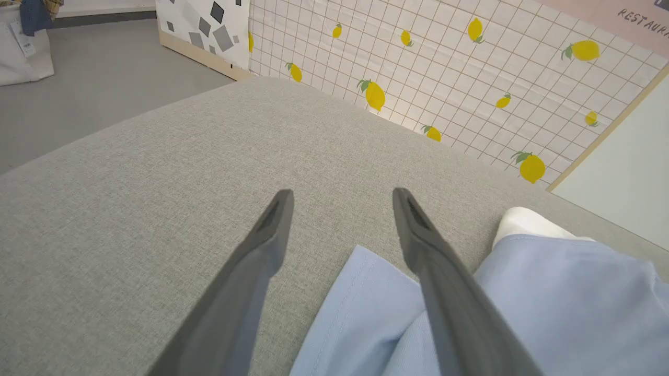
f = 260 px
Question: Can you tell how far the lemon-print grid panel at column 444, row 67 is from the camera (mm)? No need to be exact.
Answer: 798 millimetres

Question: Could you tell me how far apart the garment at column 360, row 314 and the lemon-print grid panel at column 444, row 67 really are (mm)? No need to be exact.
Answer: 830 millimetres

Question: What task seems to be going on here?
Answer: A gripper seems to be reaching to pick up or fold a light blue cloth.

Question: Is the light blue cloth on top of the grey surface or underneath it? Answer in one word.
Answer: On

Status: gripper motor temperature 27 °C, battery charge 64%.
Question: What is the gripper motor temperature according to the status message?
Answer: 27 °C

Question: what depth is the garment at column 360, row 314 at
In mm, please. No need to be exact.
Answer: 182 millimetres

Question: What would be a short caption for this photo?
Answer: Gripper above a light blue cloth

